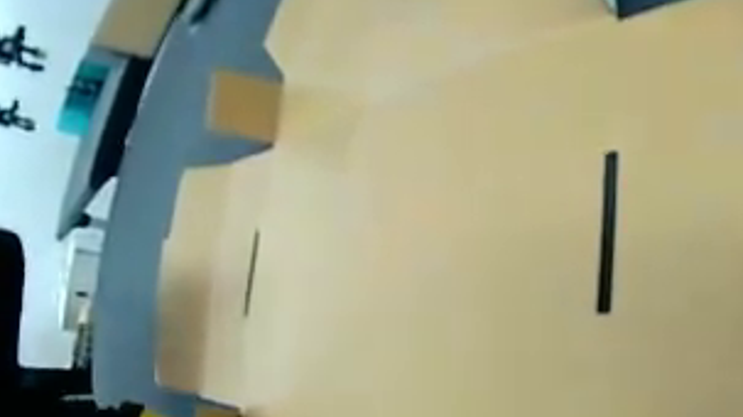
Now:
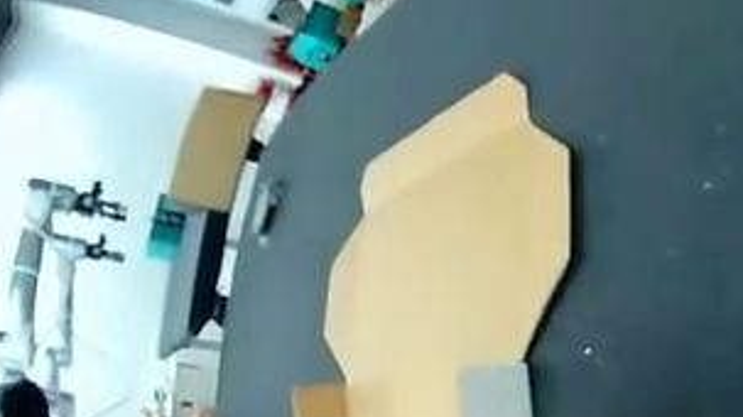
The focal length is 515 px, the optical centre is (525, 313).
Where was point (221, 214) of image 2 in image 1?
[144, 62]
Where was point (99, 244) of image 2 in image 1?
[11, 109]
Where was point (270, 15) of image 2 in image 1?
out of view
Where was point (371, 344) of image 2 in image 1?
[332, 27]
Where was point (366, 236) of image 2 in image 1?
out of view
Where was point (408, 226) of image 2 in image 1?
out of view
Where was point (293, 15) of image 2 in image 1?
out of view
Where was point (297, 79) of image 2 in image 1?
out of view
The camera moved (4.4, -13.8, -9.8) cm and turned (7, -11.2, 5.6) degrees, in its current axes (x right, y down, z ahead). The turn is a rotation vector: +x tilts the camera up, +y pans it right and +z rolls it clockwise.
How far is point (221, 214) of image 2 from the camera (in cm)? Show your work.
Same point in image 1: (144, 62)
Lens distortion: too large to triangulate
Depth ~ 123.0 cm
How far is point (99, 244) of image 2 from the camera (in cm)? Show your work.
Same point in image 1: (11, 109)
Lens distortion: too large to triangulate
Depth ~ 160.9 cm
